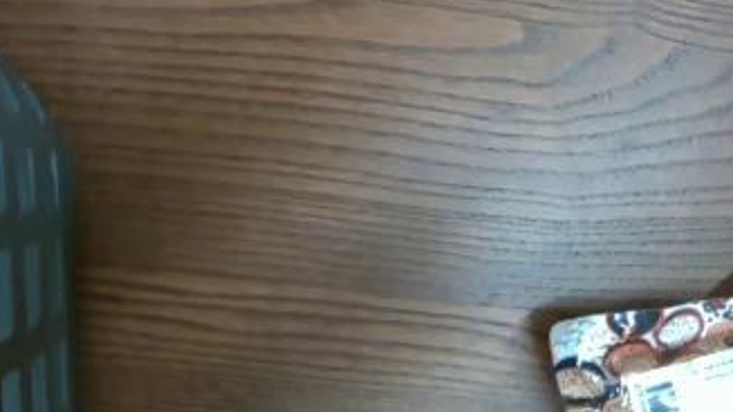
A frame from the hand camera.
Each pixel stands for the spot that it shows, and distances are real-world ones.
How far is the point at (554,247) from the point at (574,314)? 3.1 cm
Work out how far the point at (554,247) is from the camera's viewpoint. 31.3 cm
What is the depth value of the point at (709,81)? 30.9 cm
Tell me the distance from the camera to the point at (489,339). 31.4 cm
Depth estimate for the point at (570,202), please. 31.2 cm
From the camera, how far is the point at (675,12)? 31.0 cm
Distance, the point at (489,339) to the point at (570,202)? 6.9 cm
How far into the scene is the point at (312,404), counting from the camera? 31.7 cm
